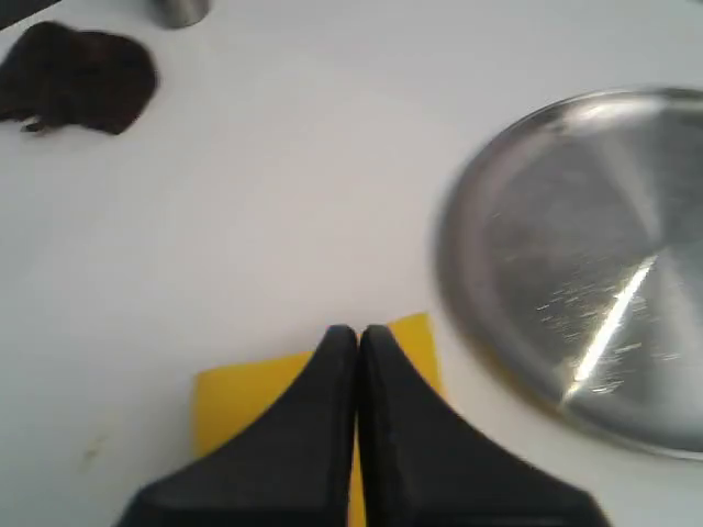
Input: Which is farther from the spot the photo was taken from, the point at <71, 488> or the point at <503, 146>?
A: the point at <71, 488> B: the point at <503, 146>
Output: B
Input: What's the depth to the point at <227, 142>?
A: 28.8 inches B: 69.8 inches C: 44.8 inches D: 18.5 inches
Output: D
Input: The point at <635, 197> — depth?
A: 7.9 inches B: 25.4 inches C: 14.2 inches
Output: C
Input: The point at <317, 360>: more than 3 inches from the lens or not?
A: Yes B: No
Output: A
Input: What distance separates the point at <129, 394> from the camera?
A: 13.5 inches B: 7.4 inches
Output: A
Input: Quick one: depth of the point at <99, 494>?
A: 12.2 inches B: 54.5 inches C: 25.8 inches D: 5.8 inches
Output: A
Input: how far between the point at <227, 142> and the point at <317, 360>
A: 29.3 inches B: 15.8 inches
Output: B
